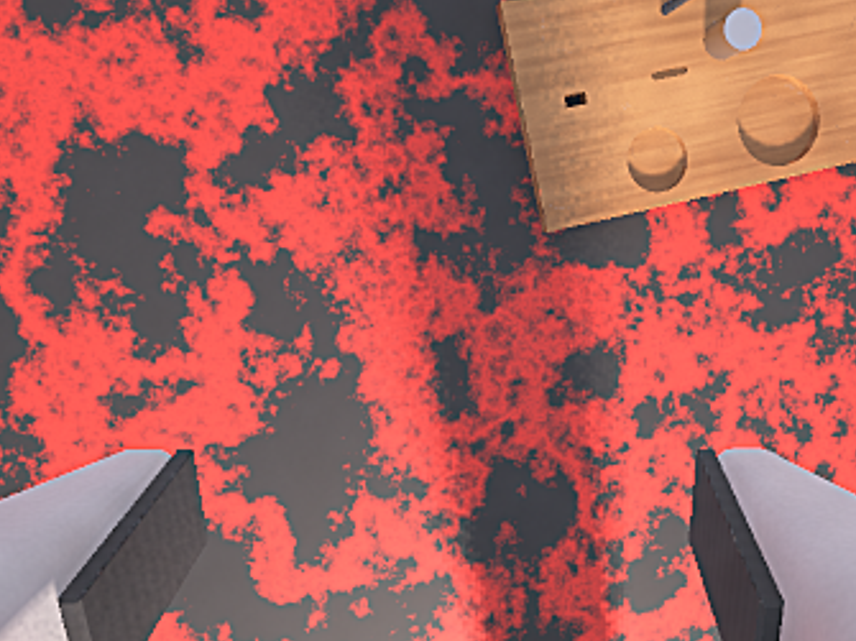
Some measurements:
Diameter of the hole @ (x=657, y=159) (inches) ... 1.3
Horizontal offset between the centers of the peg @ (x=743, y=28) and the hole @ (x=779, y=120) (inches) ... 2.1
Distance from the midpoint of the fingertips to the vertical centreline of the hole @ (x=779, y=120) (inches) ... 9.3
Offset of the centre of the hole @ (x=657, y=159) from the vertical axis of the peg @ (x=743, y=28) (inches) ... 2.7
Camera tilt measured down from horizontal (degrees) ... 82
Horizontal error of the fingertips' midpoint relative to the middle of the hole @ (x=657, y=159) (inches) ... 6.5
